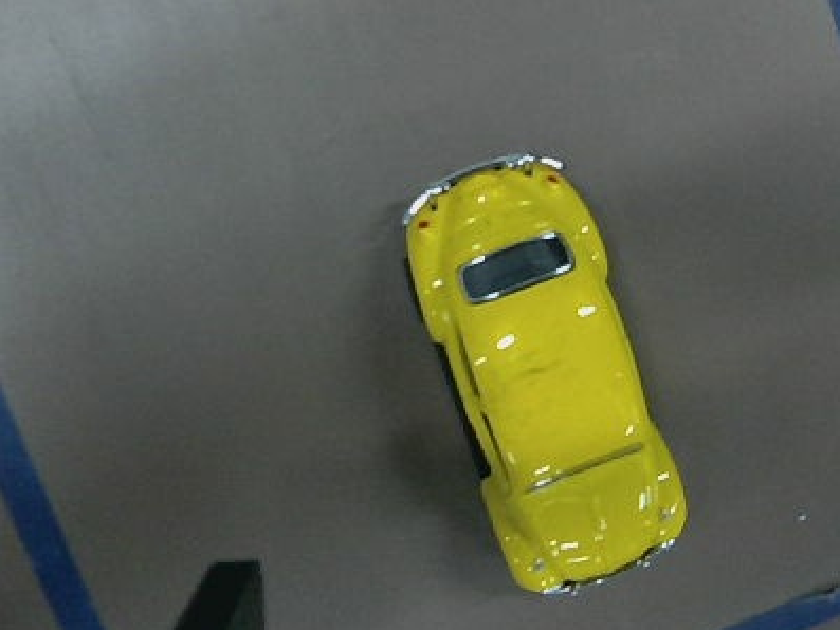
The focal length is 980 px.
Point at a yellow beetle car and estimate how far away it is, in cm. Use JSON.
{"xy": [582, 491], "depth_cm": 22.3}
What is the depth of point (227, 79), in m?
0.233
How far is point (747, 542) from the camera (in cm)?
26.5
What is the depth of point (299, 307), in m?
0.242
